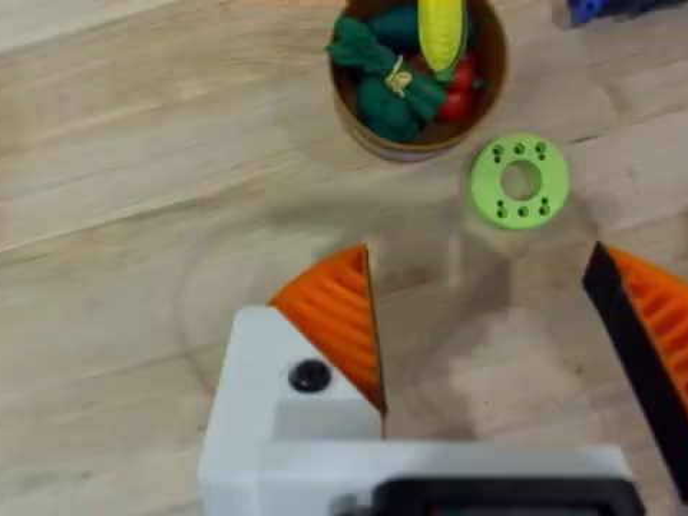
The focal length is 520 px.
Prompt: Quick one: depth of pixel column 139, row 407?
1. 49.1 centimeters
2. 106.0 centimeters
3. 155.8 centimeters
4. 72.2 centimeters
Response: 1

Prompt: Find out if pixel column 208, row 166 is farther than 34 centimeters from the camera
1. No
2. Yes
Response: 2

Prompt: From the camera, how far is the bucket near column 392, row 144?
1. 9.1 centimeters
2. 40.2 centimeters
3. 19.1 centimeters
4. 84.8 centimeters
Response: 2

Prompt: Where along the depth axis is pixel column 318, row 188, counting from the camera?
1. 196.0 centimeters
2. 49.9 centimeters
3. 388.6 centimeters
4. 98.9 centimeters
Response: 2

